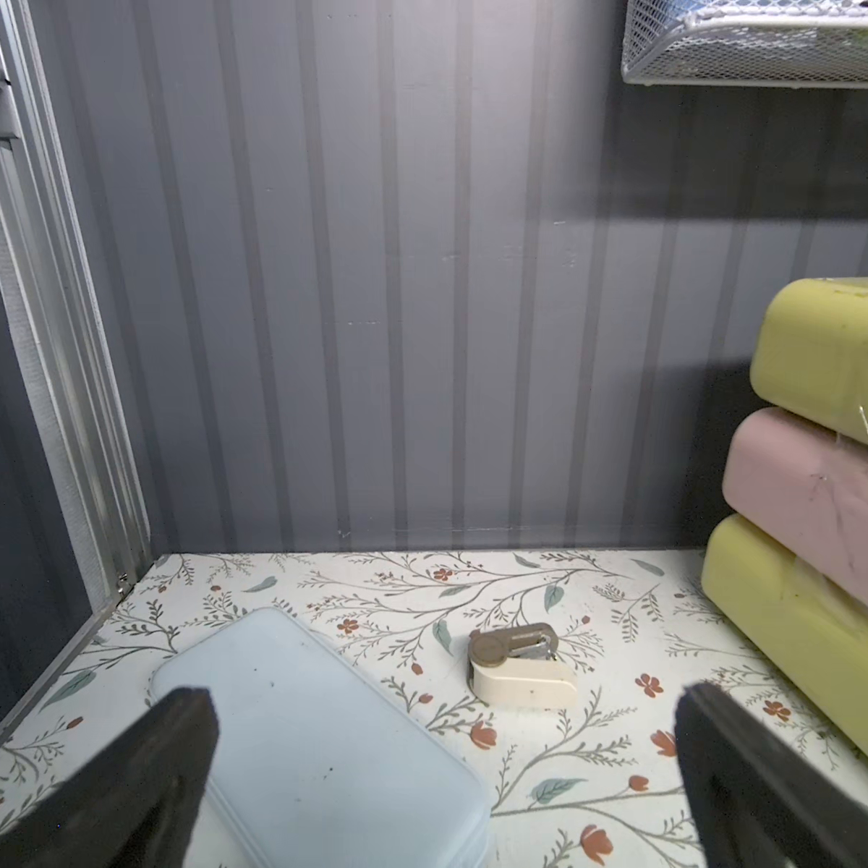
lateral gap from the fingertips to the pale blue case @ (x=315, y=751):
0.062 m to the left
the pale blue case @ (x=315, y=751) distance from viewpoint:
0.248 m
the pale blue case @ (x=315, y=751) vert. offset from the gripper's centerline, wrist cam:
0.159 m down
